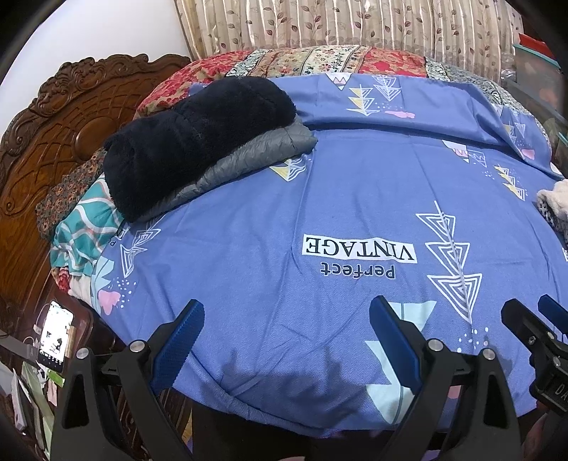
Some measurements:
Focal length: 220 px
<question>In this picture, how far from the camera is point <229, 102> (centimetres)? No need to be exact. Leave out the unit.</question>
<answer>40</answer>
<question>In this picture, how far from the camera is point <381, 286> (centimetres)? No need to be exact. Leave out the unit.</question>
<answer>25</answer>
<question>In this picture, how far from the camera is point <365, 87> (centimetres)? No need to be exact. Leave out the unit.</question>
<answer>48</answer>
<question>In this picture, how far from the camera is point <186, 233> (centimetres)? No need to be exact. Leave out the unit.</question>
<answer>38</answer>
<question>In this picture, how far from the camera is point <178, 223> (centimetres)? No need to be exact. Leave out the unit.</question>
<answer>41</answer>
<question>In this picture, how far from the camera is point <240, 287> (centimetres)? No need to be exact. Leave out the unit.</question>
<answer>28</answer>
